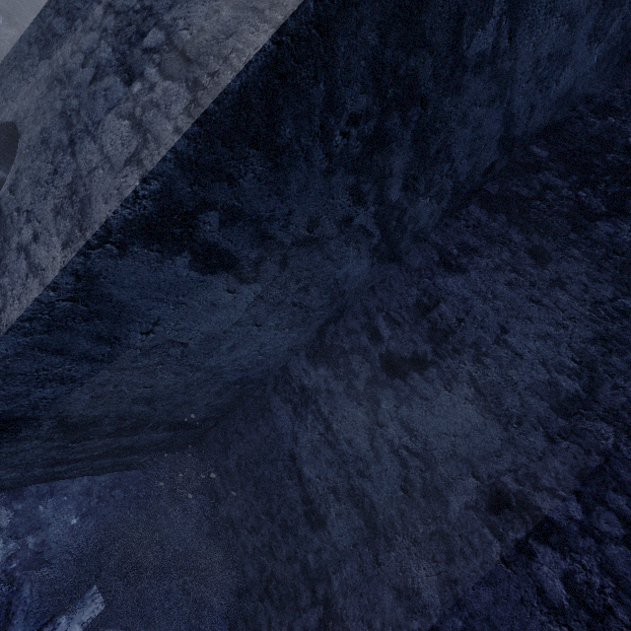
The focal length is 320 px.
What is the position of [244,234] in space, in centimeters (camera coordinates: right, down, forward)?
(-45, -51, 198)

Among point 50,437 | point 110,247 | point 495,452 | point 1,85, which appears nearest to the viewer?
point 110,247

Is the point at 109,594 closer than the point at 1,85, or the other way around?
the point at 109,594

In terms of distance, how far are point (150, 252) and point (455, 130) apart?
233 centimetres

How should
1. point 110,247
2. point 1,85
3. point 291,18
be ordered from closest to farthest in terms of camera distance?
point 291,18, point 110,247, point 1,85

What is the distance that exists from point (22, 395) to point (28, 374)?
20cm

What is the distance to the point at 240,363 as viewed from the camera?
3072 mm

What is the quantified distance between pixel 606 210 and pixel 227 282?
10.7 feet

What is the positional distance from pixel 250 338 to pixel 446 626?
247cm

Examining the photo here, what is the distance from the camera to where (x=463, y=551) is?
2.29 metres

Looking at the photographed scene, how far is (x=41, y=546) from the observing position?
7.90ft

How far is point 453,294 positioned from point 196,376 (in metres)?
2.53

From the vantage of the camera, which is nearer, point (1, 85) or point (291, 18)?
point (291, 18)

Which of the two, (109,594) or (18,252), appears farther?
(109,594)

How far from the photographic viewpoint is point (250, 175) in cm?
172

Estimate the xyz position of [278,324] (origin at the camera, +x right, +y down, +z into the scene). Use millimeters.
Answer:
(-347, 88, 2965)

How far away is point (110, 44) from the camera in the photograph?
80.7 inches

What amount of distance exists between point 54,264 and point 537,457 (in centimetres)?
335

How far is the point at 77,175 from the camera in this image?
1726mm

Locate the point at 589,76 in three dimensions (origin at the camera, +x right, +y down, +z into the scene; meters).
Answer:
(2.51, -2.20, 2.90)

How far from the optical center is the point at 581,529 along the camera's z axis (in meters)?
1.98

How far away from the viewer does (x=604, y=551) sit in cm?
185

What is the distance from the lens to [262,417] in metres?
3.60
